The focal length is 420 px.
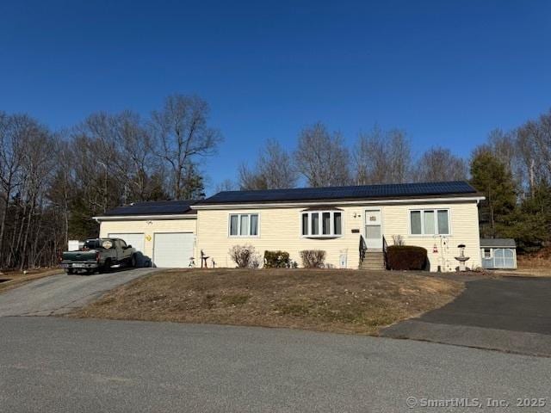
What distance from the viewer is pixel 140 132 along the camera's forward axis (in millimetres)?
46531

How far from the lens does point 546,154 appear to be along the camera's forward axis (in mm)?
41406

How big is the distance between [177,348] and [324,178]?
3685cm

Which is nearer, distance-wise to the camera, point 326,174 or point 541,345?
point 541,345

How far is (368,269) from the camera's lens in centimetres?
1906

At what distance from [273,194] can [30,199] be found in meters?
33.5

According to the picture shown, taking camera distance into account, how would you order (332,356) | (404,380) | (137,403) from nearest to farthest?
(137,403)
(404,380)
(332,356)

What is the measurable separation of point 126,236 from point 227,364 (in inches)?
852

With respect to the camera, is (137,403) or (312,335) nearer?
(137,403)

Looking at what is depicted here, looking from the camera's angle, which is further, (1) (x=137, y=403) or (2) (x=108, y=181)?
(2) (x=108, y=181)

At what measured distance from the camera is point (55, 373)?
573cm

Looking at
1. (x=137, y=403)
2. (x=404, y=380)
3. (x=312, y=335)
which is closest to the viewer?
(x=137, y=403)

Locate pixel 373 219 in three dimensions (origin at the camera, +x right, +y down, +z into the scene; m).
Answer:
(4.91, 0.67, 21.00)

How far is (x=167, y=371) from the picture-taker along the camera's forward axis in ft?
19.2

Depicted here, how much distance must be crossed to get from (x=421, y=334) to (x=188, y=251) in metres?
18.2

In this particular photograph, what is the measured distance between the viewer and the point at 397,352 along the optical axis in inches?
275

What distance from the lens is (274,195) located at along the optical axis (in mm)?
23938

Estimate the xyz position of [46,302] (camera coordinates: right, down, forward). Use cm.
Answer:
(-841, 352, 1532)

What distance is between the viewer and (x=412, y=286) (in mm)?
13586

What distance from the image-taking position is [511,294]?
42.1 ft

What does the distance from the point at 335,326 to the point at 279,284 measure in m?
4.92

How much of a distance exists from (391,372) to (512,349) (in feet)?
9.04

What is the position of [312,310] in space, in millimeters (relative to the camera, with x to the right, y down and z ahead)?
(987, 2798, 11273)
